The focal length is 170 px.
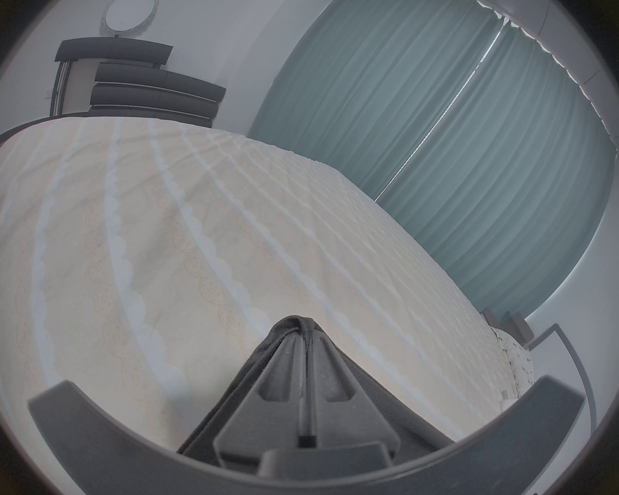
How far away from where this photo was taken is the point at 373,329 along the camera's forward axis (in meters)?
0.194

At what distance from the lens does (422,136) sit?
0.974 metres

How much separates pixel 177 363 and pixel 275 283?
10.7 cm

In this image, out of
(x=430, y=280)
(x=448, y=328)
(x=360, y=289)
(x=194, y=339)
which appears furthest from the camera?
(x=430, y=280)

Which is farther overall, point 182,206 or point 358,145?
point 358,145

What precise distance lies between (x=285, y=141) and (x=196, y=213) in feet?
5.678

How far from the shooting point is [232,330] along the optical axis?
0.369 ft

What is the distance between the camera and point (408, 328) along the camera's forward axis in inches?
9.34

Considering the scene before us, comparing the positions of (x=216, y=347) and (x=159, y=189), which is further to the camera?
(x=159, y=189)

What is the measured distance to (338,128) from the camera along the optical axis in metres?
1.272

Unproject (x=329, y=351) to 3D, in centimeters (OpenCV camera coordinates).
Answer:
(0.9, 4.8, 7.3)

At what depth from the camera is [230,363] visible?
9.5 cm

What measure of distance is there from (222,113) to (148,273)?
2.024 metres

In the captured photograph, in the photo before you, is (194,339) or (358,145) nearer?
(194,339)

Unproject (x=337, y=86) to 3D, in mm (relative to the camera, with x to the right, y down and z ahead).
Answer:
(248, -1399, 1148)

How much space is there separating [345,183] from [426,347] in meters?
0.797

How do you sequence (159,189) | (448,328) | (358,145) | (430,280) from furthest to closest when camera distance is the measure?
(358,145), (430,280), (448,328), (159,189)

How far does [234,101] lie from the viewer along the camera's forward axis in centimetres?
133.1

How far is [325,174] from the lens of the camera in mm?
731

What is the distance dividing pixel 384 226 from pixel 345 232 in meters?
0.362

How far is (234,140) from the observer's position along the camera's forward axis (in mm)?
416

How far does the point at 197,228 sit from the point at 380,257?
35.3 centimetres

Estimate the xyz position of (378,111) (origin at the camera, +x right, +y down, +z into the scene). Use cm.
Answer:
(54.4, -105.1, 107.0)
